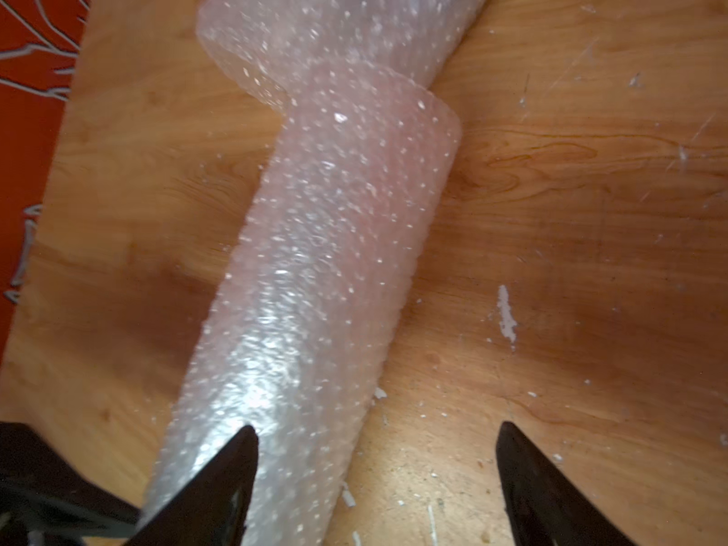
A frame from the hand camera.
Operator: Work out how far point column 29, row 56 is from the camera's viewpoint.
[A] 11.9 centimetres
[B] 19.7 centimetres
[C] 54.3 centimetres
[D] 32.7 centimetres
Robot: C
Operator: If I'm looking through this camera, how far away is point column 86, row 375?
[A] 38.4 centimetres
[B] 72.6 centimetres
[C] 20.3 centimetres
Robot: A
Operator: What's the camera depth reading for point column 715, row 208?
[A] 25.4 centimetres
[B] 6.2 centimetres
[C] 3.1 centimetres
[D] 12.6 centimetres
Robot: D
